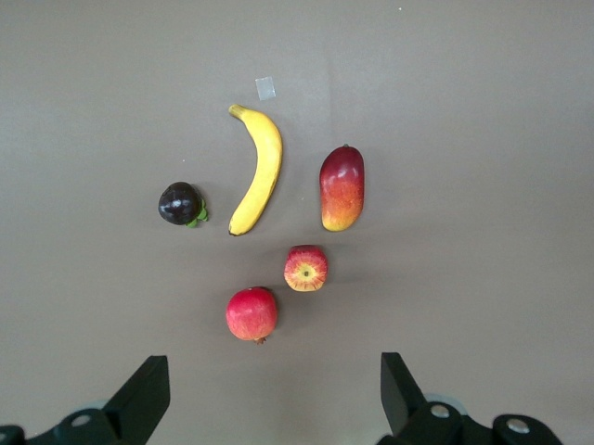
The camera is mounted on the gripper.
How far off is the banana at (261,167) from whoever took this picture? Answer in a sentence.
The distance between the lens and the banana at (261,167) is 51.2 cm.
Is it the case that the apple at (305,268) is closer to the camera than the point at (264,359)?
yes
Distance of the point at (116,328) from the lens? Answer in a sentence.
As far as I can tell, the point at (116,328) is 60.7 cm from the camera.
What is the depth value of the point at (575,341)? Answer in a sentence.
The estimated depth of the point at (575,341) from the camera is 58.3 cm.
